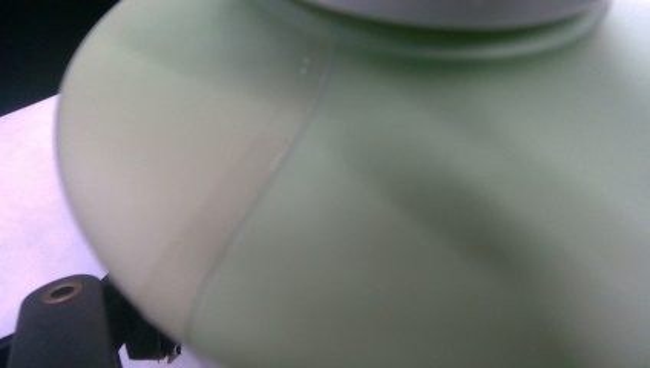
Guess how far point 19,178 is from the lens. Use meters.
0.294
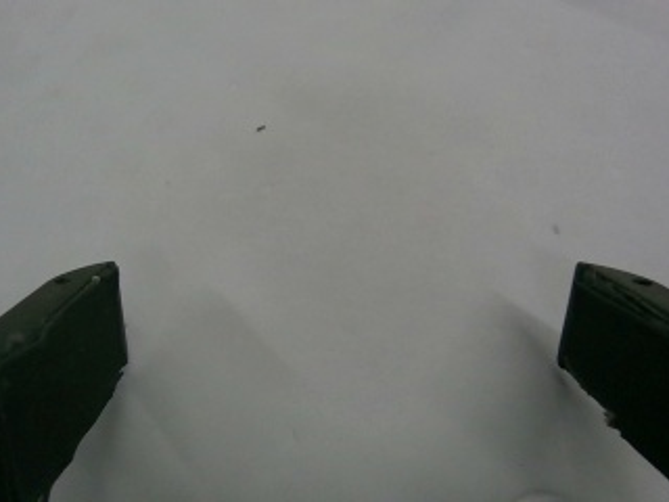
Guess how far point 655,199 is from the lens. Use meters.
0.125
